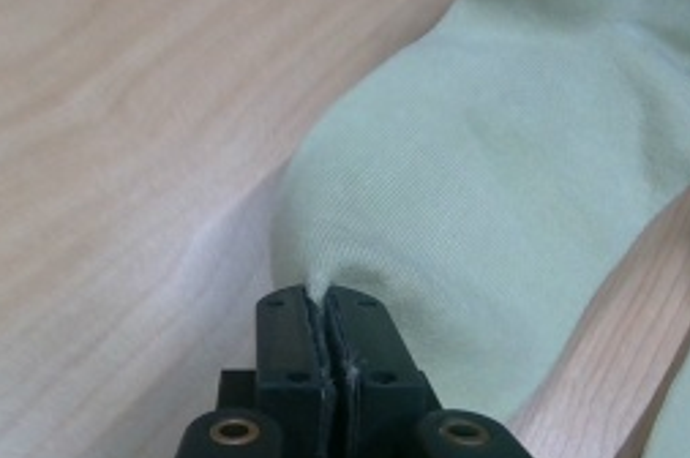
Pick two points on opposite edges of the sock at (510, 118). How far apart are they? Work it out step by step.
Actual span ≈ 7.6 cm
Edge pixels: (420, 38), (638, 232)
Span in pixels = √((638 − 420)² + (232 − 38)²) = 292 px
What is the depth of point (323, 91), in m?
0.190
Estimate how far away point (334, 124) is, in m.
0.124
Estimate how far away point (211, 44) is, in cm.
19.5
